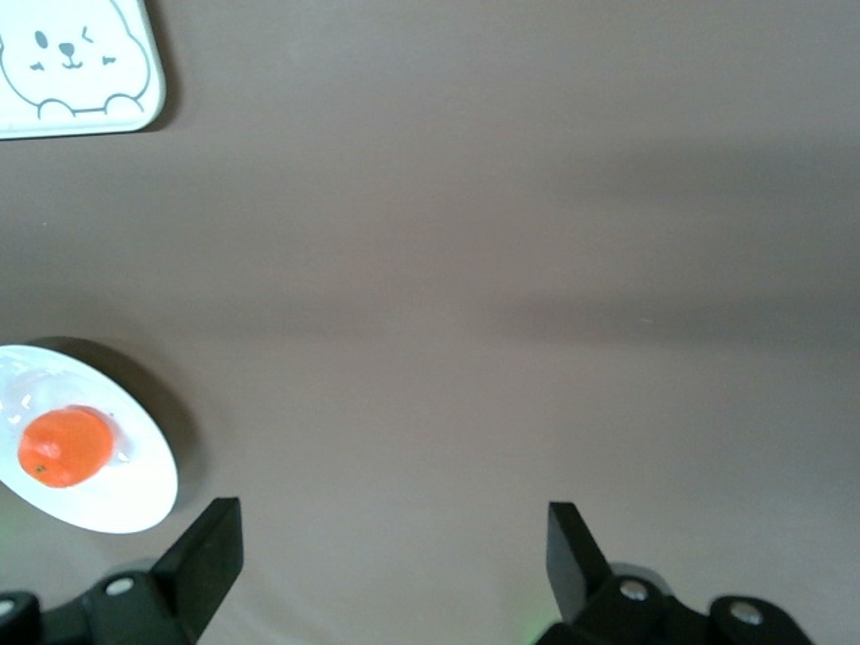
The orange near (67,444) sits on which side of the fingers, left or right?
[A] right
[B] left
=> B
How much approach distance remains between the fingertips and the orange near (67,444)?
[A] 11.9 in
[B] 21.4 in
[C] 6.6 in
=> A
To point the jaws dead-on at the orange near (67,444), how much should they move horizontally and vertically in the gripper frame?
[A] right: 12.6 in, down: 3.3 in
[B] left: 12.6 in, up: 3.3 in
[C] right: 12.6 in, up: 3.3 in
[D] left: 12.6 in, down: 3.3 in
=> D
